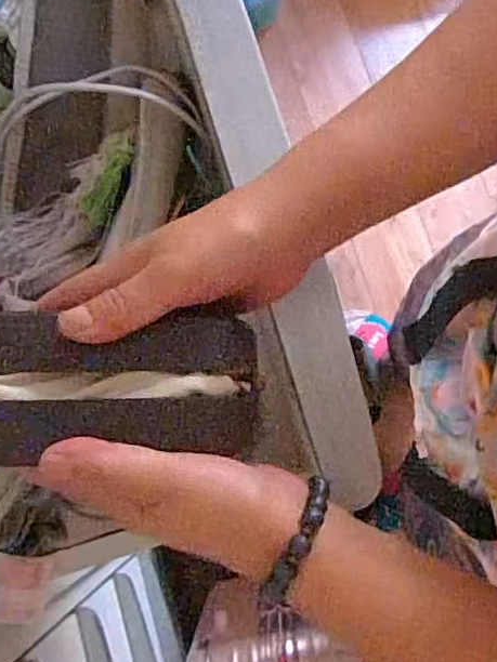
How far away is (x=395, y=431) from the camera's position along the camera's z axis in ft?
4.121

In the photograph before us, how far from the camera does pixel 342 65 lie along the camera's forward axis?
4.711 feet

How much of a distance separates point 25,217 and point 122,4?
7.27 inches

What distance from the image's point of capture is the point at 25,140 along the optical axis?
0.470 m

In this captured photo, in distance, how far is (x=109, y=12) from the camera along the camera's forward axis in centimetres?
49.1

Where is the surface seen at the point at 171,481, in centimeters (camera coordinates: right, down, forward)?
(-3.3, 6.6, 28.1)

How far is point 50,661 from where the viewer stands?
0.854 metres

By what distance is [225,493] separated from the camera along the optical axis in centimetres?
27.9

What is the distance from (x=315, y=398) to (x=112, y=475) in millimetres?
147

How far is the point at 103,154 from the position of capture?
46.8 cm

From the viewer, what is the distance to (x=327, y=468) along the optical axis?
375 mm

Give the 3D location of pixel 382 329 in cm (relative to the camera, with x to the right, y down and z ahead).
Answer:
(28.3, -0.6, 130.5)

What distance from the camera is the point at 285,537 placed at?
275mm

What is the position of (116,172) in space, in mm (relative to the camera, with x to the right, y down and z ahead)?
(-95, -117, 463)
